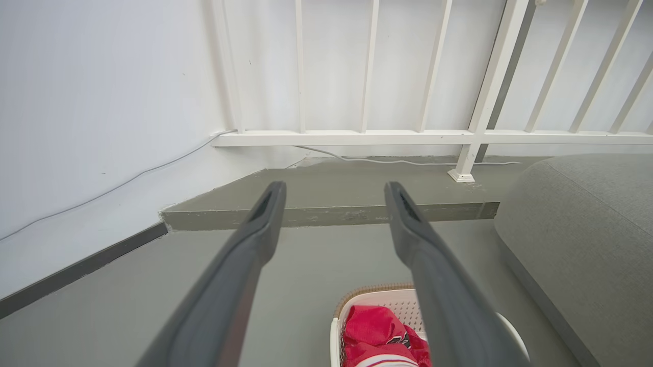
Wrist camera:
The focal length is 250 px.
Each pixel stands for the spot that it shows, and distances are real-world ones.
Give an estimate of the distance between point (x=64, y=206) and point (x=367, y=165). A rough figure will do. Approximately 90 centimetres.
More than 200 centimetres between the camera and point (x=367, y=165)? No.
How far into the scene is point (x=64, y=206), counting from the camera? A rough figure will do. Approximately 55 centimetres.
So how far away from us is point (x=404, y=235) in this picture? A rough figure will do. Approximately 8 centimetres.
